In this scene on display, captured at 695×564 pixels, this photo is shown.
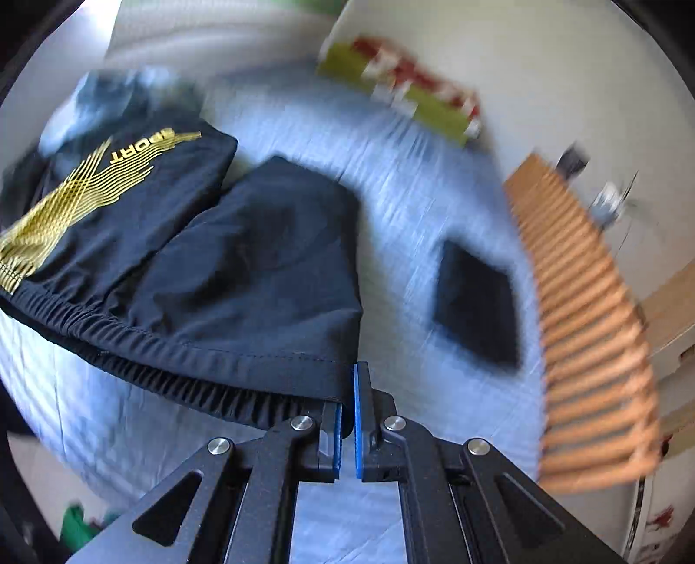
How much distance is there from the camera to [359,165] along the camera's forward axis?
597 mm

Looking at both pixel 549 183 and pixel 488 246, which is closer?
pixel 488 246

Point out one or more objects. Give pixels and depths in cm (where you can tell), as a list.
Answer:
- shorts (243, 256)
- wooden slatted rail (590, 313)
- folded black garment (478, 303): 49.1 cm

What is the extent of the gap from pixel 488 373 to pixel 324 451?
0.453m

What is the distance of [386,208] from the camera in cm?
54.2

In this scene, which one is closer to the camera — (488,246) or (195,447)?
(195,447)

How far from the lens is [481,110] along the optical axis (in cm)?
126.3

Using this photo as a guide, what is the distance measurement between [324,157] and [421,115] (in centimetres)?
94.4

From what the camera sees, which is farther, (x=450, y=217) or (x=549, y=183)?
(x=549, y=183)

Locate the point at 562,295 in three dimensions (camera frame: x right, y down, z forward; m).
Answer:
(0.643, -0.015, 0.611)

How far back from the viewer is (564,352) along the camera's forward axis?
0.536m

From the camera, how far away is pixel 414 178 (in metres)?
0.688

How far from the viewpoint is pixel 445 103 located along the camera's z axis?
40.94 inches

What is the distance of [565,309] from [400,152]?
701mm

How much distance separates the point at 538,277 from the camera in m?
0.740

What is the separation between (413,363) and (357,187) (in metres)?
0.380

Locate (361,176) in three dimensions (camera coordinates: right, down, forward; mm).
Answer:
(35, -288, 576)

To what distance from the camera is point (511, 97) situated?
3.603ft
